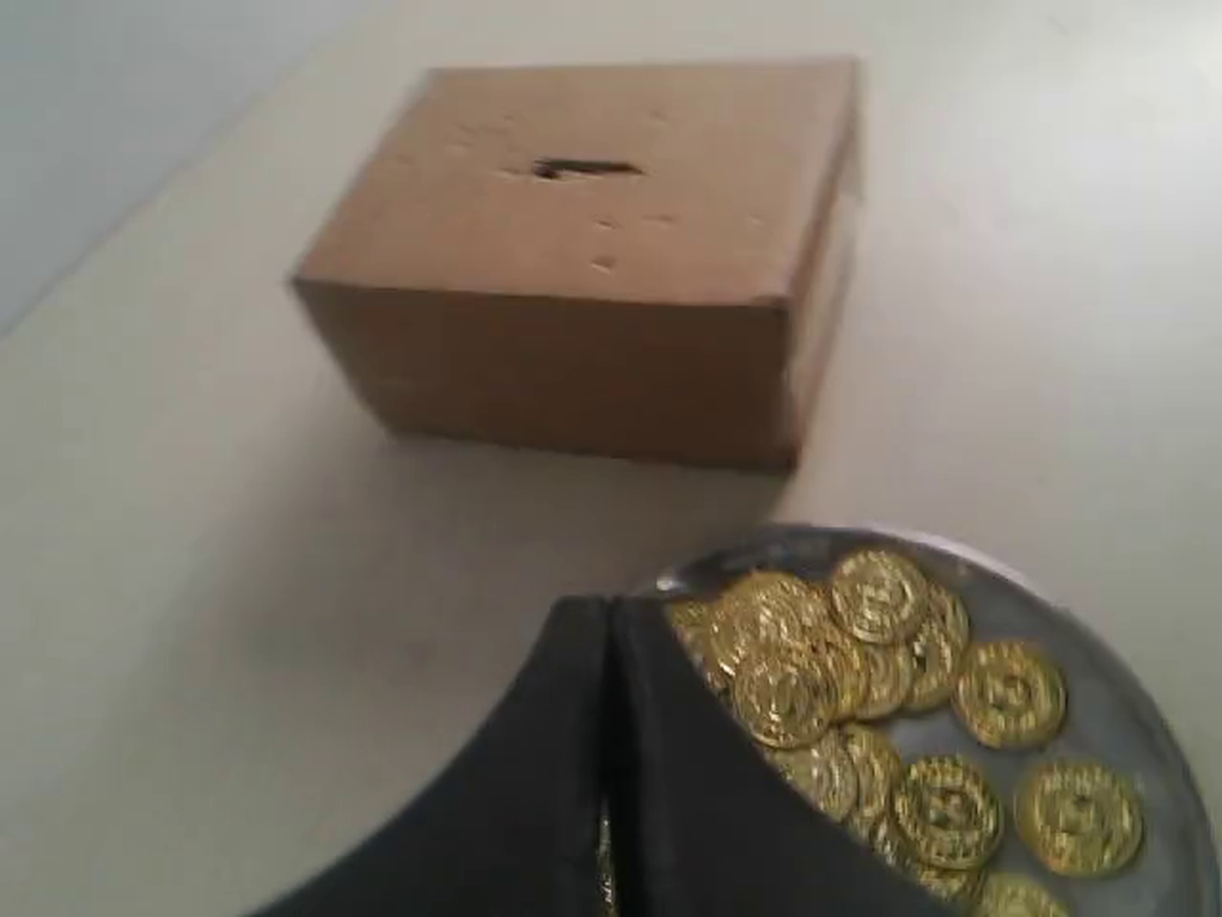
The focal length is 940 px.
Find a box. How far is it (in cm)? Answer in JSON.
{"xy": [579, 258], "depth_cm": 32.3}
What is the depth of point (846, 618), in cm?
32.3
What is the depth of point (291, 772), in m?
0.352
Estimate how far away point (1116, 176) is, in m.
0.422
